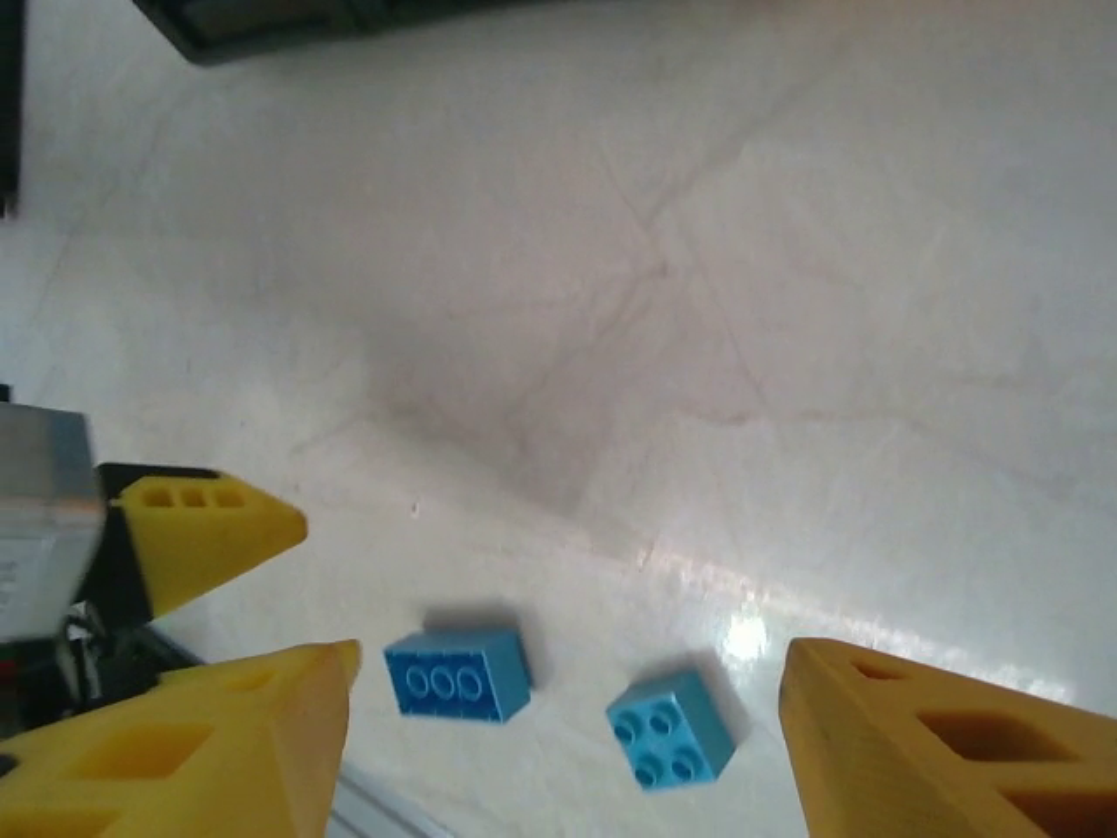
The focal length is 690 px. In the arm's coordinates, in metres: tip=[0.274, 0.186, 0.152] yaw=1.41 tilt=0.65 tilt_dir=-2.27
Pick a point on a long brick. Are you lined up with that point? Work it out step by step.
Long brick: pixel (458, 674)
Spot straight below the gripper: (813, 480)
Error right in the picture: about -0.134 m
Error up in the picture: about -0.095 m
Picture right, in the arm's axes = (cos(yaw), sin(yaw)) = (cos(1.41), sin(1.41)) = (0.160, 0.987)
Picture up, in the arm's axes = (-sin(yaw), cos(yaw)) = (-0.987, 0.160)
Move = error right * picture right + error up * picture up = -0.134 * (0.160, 0.987) + (-0.095) * (-0.987, 0.160) = (0.072, -0.147) m
Goal = tip + move = (0.274, 0.186) + (0.072, -0.147) = (0.346, 0.039) m
Length of the move = sqrt(0.072^2 + (-0.147)^2) = 0.164 m
Lined up (within 0.02 m)? 0.164 >= 0.02, so no
